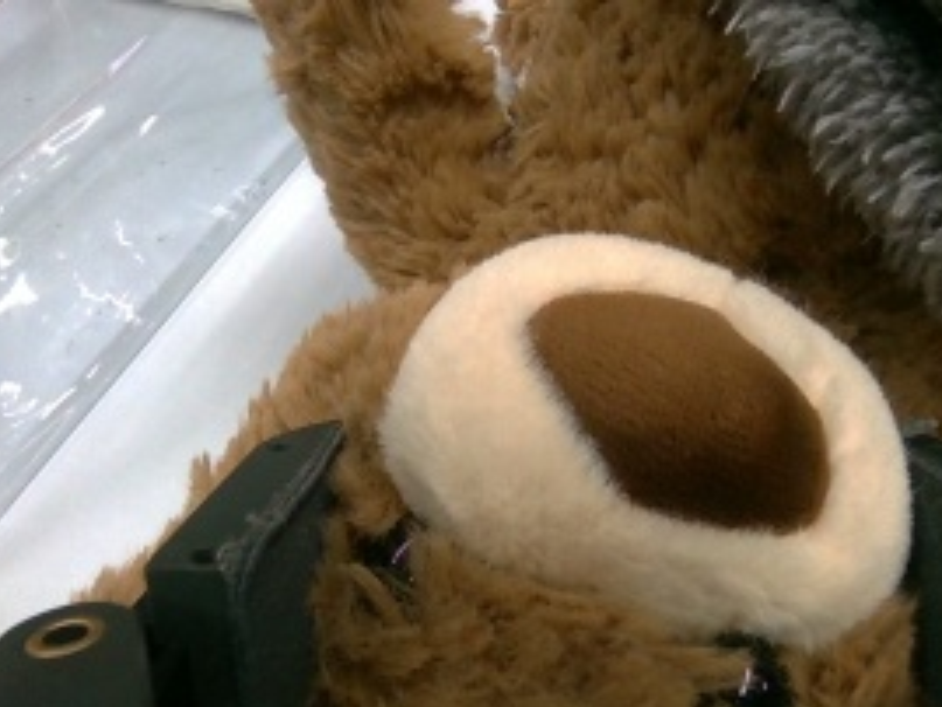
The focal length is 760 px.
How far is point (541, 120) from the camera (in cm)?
14.0
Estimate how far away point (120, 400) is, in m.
0.22
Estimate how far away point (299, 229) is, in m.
0.25
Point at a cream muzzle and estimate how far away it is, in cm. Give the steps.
Pixel: (499, 453)
Opposite edges: (413, 343), (909, 526)
Apparent size = sqrt((909 - 413)^2 + (526 - 343)^2) = 529 px
Real size ≈ 5.5 cm
Distance = focal length * real size / apparent size = 760 * 5.5 / 529 = 7.9 cm
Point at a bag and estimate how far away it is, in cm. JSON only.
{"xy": [19, 246], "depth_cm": 25.6}
